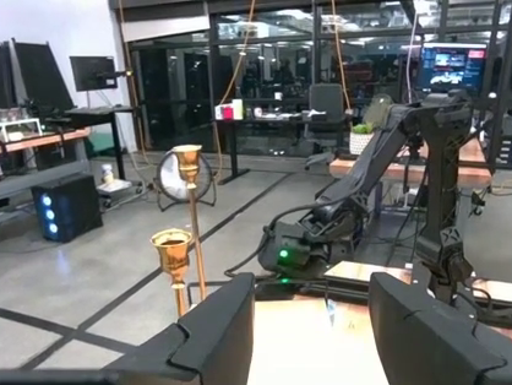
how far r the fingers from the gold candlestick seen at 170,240 22.9 cm
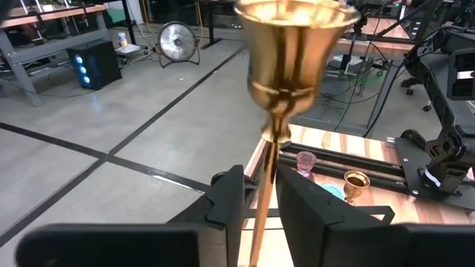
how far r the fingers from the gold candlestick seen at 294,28 6.5 cm
